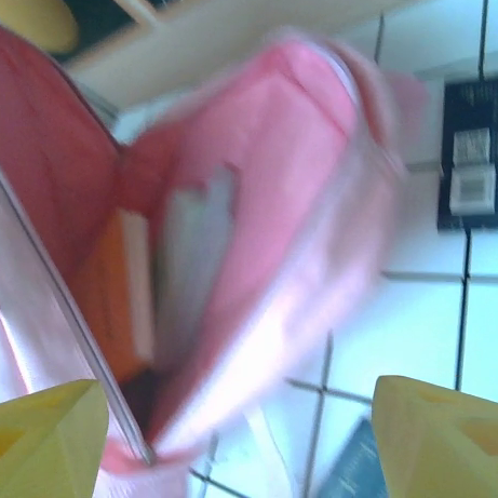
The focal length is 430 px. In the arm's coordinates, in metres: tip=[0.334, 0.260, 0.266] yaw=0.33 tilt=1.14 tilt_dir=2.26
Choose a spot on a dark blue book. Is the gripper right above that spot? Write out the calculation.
Dark blue book: pixel (355, 475)
Spot straight below the gripper: (490, 464)
Offset right in the image ~ -0.088 m
Offset up in the image ~ -0.003 m
Image right, in the arm's axes = (cos(yaw), sin(yaw)) = (cos(0.33), sin(0.33)) = (0.946, 0.324)
Image up, in the arm's axes = (-sin(yaw), cos(yaw)) = (-0.324, 0.946)
Move = offset right * image right + offset up * image up = -0.088 * (0.946, 0.324) + (-0.003) * (-0.324, 0.946) = (-0.082, -0.031) m
Goal = tip + move = (0.334, 0.260) + (-0.082, -0.031) = (0.252, 0.229) m
Distance to move = sqrt((-0.082)**2 + (-0.031)**2) = 0.088 m
Lined up (within 0.02 m)? 0.088 >= 0.02, so no
